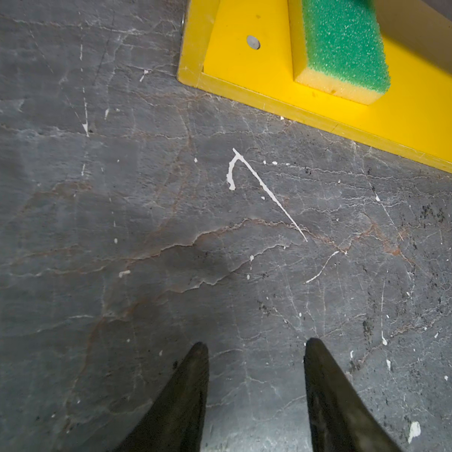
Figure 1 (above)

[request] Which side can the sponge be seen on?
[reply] right
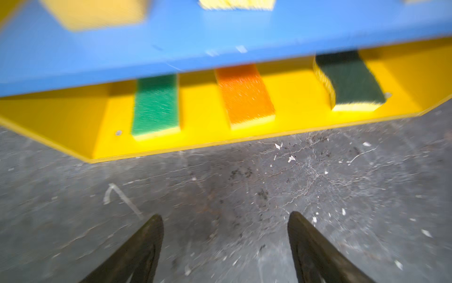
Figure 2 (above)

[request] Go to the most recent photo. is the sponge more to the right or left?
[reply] left
